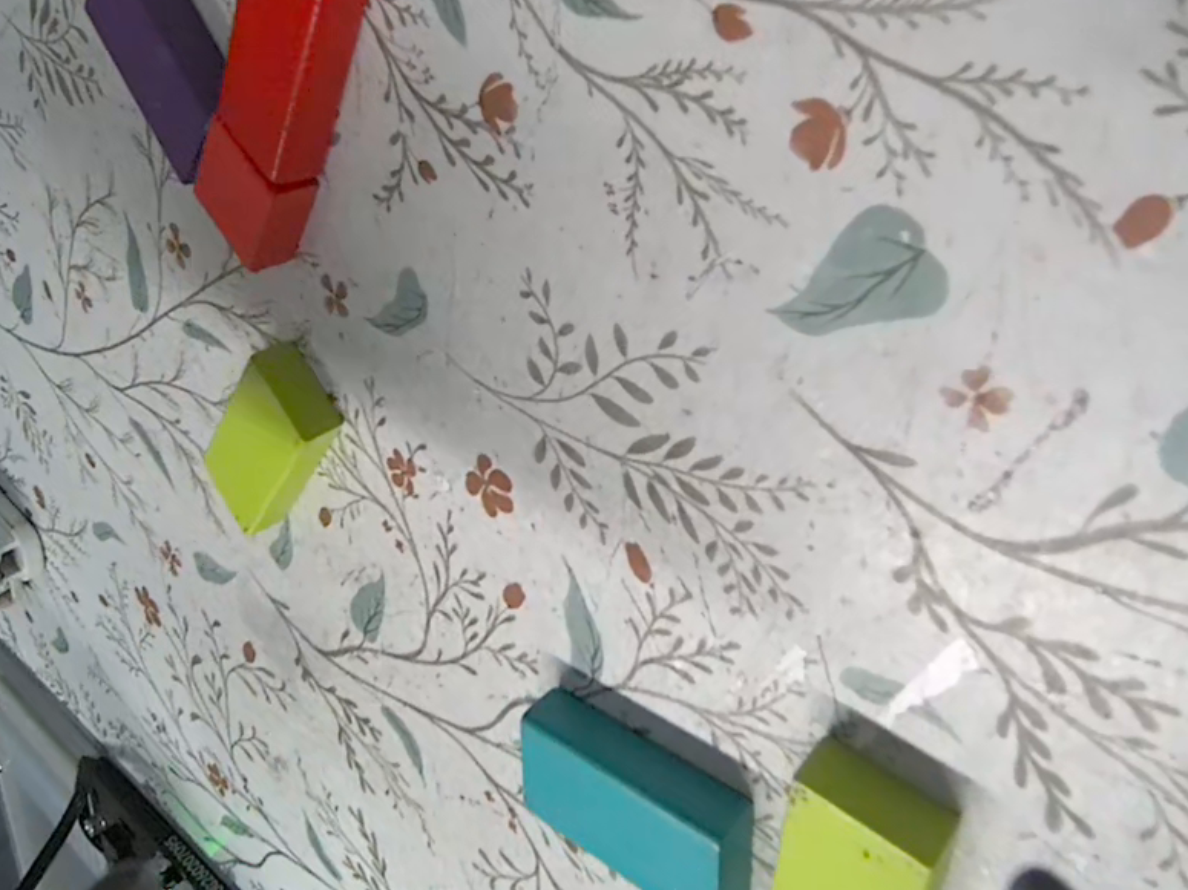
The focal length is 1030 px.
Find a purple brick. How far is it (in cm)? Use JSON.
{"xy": [147, 22], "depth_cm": 28.3}
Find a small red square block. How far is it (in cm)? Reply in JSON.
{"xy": [259, 213], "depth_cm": 27.3}
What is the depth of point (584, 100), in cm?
21.0
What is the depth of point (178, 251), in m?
0.338
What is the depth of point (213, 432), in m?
0.327
